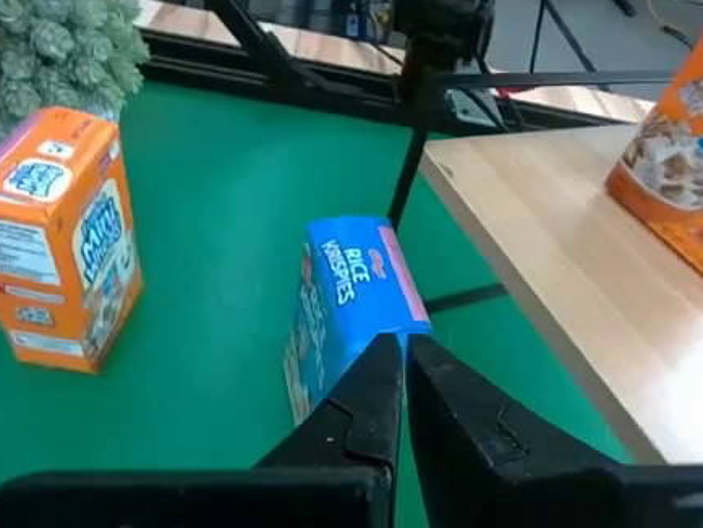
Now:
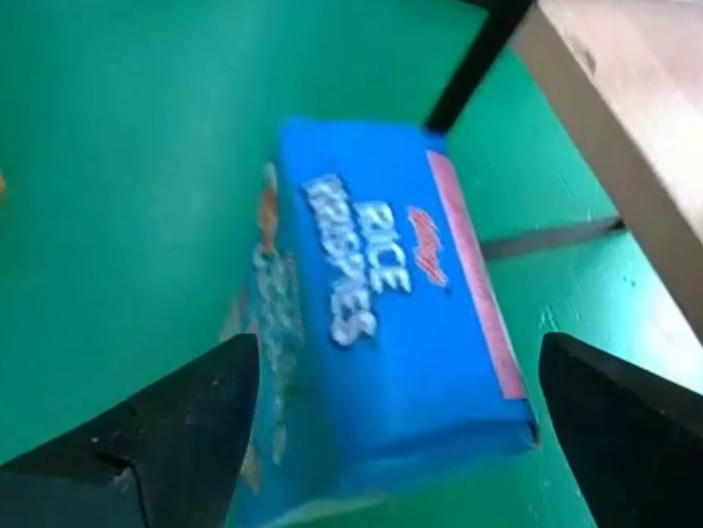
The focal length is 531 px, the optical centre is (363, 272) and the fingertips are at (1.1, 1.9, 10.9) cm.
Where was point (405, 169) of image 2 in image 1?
[368, 233]
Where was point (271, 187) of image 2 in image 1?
[307, 252]
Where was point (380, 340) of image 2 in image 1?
[356, 300]
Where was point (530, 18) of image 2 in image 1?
[423, 155]
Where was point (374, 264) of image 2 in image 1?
[353, 272]
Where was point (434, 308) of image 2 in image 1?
[381, 287]
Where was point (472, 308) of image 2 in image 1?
[398, 286]
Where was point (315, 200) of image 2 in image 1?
[326, 250]
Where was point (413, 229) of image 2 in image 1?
[371, 257]
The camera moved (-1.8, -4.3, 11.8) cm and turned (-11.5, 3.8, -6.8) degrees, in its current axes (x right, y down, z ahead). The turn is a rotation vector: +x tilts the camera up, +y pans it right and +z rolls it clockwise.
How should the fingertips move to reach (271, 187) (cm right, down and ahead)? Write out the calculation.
Match in image 1: (307, 252)
Lens distortion: small
With the camera's turn undone = (307, 252) rotated by (11.5, -3.8, 6.8) degrees = (278, 133)
Shift in y = 133 - 187 = -54 px
Pixels from centre = 133 - 272 = -139 px
Depth = (focal length * move down - pixels from centre * move ahead) / shift = (531 * (-4.3) - (-139) * 11.8) / (-54) = (-2283.3 - (-1640.2)) / (-54) = -643.1 / (-54) = 11.9 cm
Right of the camera = (x - centre x) * depth / focal length = (271 - 363) * 11.9 / 531 = -2.1 cm
Down from the camera = (y - centre y) * depth / focal length = (187 - 272) * 11.9 / 531 = -1.9 cm
From the fingertips = (right, down, depth) - fingertips = (-2.1, -1.9, 11.9) - (1.1, 1.9, 10.9) = (-3.2, -3.8, 1.0) cm
If I closed now, would that point be between the fingertips? no
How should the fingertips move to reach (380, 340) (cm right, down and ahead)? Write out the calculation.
Match in image 1: (356, 300)
Lens distortion: small
With the camera's turn undone = (356, 300) rotated by (11.5, -3.8, 6.8) degrees = (323, 190)
Shift in y = 190 - 340 = -150 px
Pixels from centre = 190 - 272 = -82 px
Depth = (focal length * move down - pixels from centre * move ahead) / shift = (531 * (-4.3) - (-82) * 11.8) / (-150) = (-2283.3 - (-967.6)) / (-150) = -1315.7 / (-150) = 8.8 cm
Right of the camera = (x - centre x) * depth / focal length = (380 - 363) * 8.8 / 531 = 0.3 cm
Down from the camera = (y - centre y) * depth / focal length = (340 - 272) * 8.8 / 531 = 1.1 cm
From the fingertips = (right, down, depth) - fingertips = (0.3, 1.1, 8.8) - (1.1, 1.9, 10.9) = (-0.8, -0.8, -2.1) cm
If I closed now, would that point be between the fingertips? maybe
